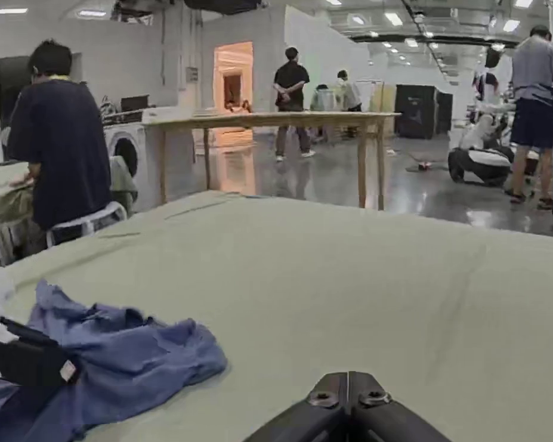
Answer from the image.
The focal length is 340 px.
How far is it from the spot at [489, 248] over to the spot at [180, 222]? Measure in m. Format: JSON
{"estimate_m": 0.86}

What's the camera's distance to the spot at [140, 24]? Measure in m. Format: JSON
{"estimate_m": 6.72}

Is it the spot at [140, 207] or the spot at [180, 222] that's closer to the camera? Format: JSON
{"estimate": "spot at [180, 222]"}

